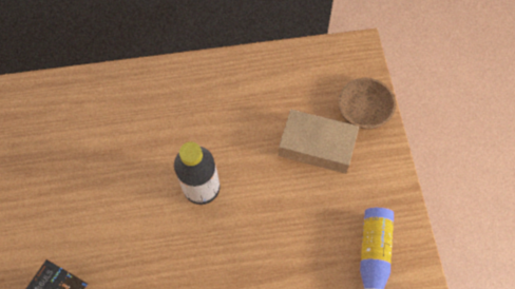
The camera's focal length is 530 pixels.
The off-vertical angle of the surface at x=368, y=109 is 90 deg.
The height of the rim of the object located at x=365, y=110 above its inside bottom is 0.8in.
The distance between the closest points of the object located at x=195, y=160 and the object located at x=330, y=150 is 4.2in.
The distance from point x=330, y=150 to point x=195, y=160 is 9.0in.
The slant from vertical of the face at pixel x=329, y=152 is 90 deg.
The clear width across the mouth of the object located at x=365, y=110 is 3.4in.
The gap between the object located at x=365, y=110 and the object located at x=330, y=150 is 0.3in.
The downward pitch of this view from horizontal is 65 deg.
